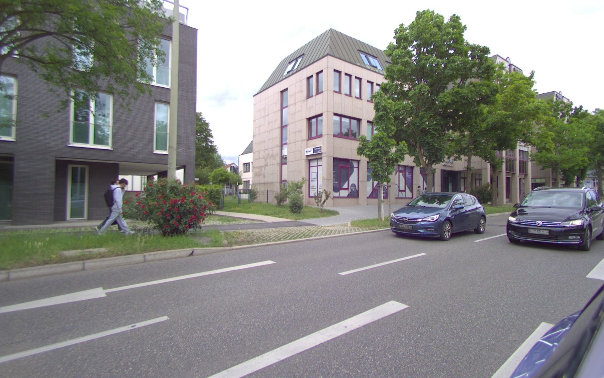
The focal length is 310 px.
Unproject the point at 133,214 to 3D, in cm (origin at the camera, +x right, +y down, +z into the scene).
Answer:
(-417, 70, 791)

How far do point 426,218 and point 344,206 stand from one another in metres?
13.6

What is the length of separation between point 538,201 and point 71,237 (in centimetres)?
1403

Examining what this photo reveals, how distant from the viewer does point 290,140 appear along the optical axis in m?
27.3

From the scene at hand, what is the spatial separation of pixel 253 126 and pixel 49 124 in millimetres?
20550

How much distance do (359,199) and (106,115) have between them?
18205mm

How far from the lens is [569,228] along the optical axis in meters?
7.97

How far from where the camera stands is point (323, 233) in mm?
10069

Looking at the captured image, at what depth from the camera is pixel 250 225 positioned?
43.7 ft

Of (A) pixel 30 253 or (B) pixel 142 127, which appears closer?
(A) pixel 30 253

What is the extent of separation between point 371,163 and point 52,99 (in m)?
14.6

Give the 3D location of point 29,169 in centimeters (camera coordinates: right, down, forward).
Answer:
(-1153, -65, 1339)

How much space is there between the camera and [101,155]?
1490 cm

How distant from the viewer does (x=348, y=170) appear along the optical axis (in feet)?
81.8

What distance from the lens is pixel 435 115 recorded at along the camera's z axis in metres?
20.4

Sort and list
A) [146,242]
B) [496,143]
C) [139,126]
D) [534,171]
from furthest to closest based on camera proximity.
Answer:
[534,171] > [496,143] > [139,126] > [146,242]

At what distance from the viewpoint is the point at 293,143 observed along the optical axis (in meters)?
27.0

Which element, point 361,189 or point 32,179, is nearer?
point 32,179

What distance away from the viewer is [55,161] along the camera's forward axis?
14.0m

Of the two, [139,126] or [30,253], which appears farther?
[139,126]

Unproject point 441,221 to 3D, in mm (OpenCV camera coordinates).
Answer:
(4264, 1032, 9301)

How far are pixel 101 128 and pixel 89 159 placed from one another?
5.36 ft

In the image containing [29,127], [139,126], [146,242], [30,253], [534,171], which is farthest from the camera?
[534,171]
